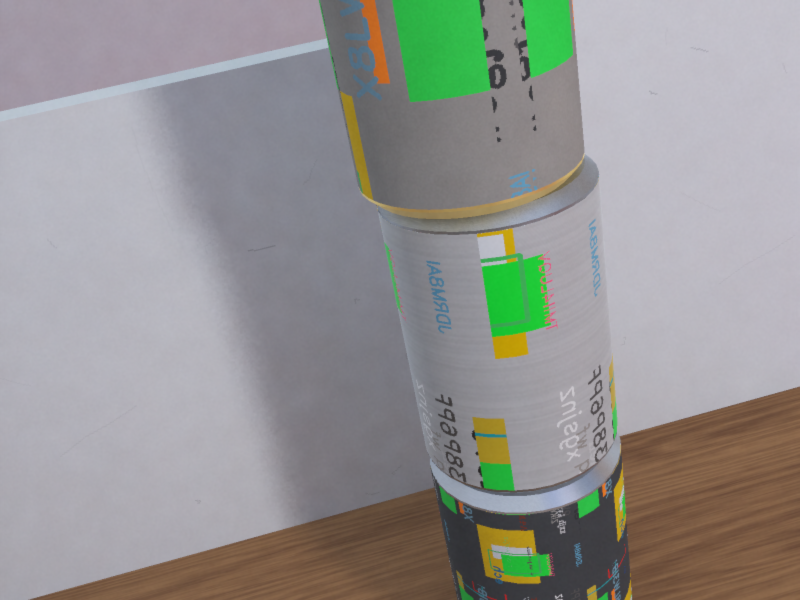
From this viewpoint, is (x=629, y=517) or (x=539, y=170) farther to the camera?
(x=629, y=517)

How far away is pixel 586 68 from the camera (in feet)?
1.329

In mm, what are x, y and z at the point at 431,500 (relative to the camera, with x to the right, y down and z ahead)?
(17, 110, 486)

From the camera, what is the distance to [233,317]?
1.393 ft

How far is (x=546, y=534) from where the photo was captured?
31.8 cm

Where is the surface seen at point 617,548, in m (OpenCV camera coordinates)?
(0.084, 0.096, 0.341)

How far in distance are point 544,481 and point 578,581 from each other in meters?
0.051

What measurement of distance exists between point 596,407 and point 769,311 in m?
0.227

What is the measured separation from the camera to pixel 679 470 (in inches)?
18.58

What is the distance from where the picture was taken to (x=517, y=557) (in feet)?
1.067

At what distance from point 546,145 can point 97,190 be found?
21.6cm

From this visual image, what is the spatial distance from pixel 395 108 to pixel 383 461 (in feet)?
0.889

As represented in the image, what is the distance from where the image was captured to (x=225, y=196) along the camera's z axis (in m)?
0.398

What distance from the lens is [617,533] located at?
33.9 centimetres

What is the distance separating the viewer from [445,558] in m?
0.446

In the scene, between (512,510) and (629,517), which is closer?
(512,510)

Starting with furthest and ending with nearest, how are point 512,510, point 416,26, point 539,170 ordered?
point 512,510 > point 539,170 > point 416,26

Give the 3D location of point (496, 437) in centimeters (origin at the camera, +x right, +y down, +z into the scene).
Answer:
(3.3, 4.7, 30.1)

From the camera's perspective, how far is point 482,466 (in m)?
0.310

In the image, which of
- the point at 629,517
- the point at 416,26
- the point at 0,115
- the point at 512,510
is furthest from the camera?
the point at 629,517

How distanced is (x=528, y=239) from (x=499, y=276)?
0.047 ft

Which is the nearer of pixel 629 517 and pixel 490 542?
pixel 490 542

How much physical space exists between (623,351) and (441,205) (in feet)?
0.827
